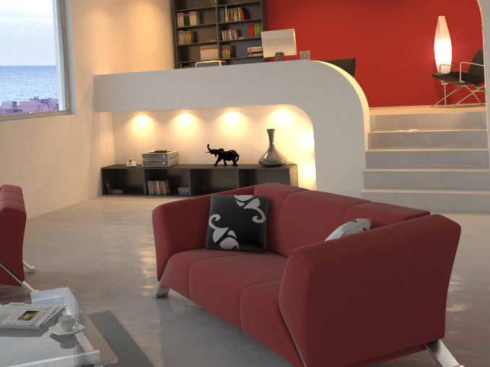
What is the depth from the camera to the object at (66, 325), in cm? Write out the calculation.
Edge pixels: (51, 332), (84, 327)
Physical span across the line of sight ≈ 16.4 cm
Span in pixels = sqrt((84 - 51)^2 + (332 - 327)^2) = 33 px
Focal length ≈ 640 px
Depth = focal length * physical span / span in pixels = 640 * 16.4 / 33 = 318.1 cm
